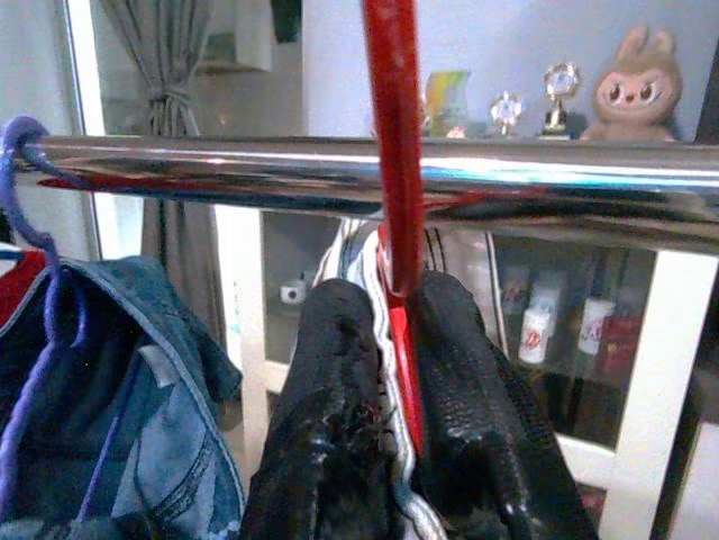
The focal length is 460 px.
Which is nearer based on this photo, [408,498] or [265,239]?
[408,498]

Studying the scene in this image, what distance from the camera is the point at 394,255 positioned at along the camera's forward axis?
7.9 centimetres

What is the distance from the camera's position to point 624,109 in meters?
0.758

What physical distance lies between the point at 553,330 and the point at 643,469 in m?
0.227

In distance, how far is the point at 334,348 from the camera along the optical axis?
0.236 feet

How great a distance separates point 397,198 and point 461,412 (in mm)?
32

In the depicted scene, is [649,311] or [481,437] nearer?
[481,437]

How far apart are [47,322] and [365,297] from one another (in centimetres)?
20.9

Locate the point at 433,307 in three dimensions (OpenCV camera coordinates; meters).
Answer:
(0.013, 0.007, 0.079)

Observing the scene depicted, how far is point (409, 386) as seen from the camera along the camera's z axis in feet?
0.226

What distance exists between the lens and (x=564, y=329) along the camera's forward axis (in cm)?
74.1

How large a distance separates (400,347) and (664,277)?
25.36 inches

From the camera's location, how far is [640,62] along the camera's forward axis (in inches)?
28.67

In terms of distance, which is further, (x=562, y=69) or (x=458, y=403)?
(x=562, y=69)

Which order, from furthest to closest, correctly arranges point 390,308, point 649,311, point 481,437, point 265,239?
point 265,239 → point 649,311 → point 390,308 → point 481,437

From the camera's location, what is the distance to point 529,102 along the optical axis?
31.77 inches

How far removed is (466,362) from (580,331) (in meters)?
0.746

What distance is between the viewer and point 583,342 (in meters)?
0.722

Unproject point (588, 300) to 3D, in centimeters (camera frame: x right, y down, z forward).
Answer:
(35.6, 5.7, 71.2)

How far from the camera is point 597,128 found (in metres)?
0.784

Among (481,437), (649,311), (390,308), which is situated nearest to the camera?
(481,437)

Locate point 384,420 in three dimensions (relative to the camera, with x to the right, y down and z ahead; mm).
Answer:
(4, 24, 70)

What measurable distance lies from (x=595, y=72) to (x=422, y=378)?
33.99 inches
